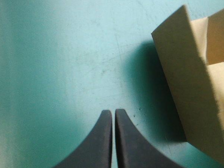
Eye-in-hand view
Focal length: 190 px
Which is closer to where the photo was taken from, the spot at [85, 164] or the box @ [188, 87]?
The spot at [85, 164]
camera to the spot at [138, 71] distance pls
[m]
0.30 m
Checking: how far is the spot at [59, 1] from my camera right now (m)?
0.29 m
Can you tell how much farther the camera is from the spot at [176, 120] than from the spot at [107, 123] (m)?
0.20 m
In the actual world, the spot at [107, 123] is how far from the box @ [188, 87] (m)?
0.18 m
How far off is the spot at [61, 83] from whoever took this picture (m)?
0.27 m
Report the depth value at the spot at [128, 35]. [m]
0.31 m
